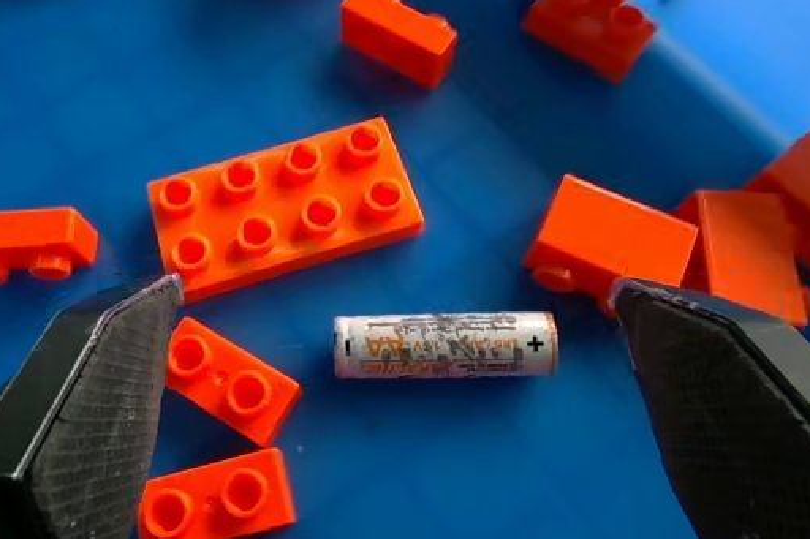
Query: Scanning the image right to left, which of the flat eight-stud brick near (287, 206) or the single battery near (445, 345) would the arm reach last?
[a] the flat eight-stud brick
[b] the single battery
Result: [a]
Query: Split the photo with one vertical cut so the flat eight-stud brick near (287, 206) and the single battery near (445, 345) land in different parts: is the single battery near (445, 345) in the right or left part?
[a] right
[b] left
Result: [a]
